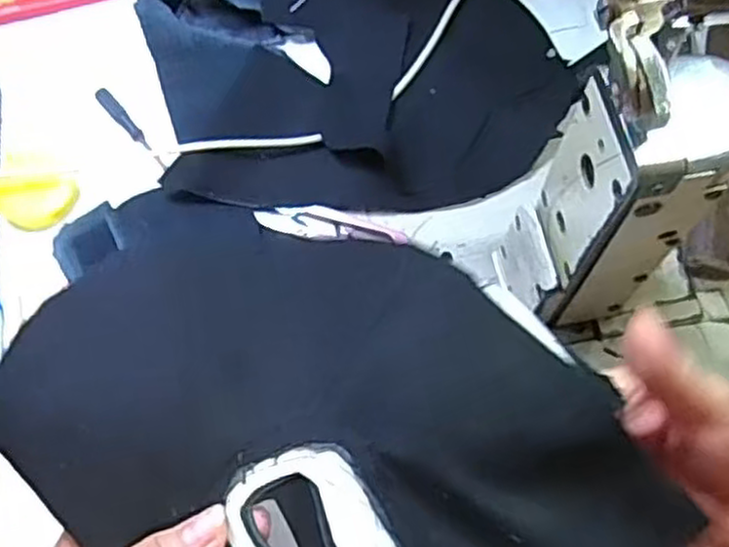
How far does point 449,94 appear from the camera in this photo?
465 millimetres

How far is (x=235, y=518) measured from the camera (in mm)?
265

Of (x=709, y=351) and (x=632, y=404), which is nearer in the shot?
(x=632, y=404)

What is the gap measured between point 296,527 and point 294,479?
16 millimetres

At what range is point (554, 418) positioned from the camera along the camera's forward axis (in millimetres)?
254

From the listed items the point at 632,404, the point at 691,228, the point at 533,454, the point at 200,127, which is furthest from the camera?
the point at 200,127

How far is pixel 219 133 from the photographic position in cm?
45.1

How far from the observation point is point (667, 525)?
272 mm

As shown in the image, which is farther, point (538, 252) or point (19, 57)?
point (19, 57)

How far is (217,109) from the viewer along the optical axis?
45.5cm

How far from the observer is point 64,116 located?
0.467 metres

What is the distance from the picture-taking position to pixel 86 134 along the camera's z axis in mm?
463

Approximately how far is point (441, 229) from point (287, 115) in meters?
0.121

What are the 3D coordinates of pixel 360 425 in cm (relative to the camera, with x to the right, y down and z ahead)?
(-0.2, 5.2, 26.6)

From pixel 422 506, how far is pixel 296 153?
25.5 centimetres

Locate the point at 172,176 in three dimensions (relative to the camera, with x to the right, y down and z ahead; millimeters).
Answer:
(-116, -58, 437)

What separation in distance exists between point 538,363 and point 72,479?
0.532 ft

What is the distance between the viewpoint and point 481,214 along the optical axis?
43.5 centimetres

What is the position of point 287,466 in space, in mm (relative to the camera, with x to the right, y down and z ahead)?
(-28, 67, 267)

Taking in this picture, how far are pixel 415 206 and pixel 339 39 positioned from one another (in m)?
0.126

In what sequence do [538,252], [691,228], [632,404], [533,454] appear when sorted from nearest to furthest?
[533,454]
[632,404]
[538,252]
[691,228]

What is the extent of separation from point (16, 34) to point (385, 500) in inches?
16.25

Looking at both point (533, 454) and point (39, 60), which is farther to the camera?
point (39, 60)
